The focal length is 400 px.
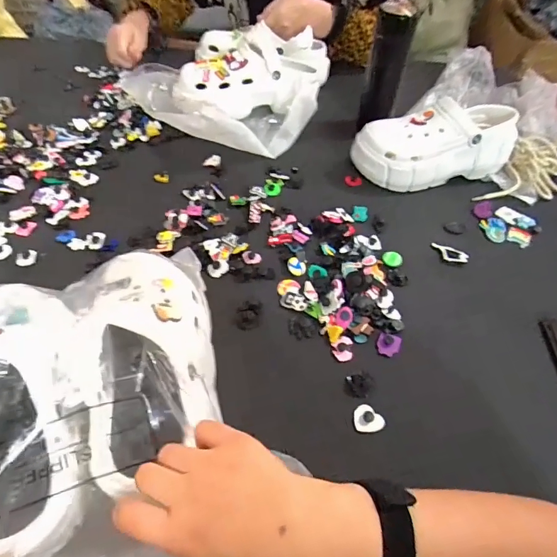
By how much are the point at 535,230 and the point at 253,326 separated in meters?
0.43

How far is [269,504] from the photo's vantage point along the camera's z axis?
0.781 ft

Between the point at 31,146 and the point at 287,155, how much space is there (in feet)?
1.40

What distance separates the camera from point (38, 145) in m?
0.67

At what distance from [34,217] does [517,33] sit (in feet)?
8.16

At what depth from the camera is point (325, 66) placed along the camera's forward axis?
2.646ft

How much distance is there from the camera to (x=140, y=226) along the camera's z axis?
571 mm

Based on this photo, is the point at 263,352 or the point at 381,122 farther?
the point at 381,122

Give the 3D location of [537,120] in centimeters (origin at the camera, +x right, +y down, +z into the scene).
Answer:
(45.3, -27.6, 71.0)

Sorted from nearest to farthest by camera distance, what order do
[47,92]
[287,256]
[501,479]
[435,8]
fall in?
[501,479] → [287,256] → [47,92] → [435,8]

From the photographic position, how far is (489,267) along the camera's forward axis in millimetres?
554

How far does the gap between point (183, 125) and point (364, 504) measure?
0.63m

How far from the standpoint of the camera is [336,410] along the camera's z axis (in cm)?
41.0

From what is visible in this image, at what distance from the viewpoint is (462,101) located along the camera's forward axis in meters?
0.81

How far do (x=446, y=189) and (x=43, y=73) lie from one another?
863 millimetres

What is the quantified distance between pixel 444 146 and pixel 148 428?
1.756ft

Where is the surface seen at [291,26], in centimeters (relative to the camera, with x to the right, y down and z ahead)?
(2.4, -48.2, 77.6)

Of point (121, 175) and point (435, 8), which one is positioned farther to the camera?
point (435, 8)

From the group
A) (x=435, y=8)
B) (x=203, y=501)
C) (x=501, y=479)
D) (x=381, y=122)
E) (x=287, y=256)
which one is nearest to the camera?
(x=203, y=501)

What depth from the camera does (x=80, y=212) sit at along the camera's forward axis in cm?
59.0

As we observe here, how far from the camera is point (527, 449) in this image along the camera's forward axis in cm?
43.9

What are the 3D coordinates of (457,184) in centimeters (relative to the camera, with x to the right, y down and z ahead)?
(28.6, -15.1, 64.7)

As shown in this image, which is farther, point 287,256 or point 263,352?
point 287,256
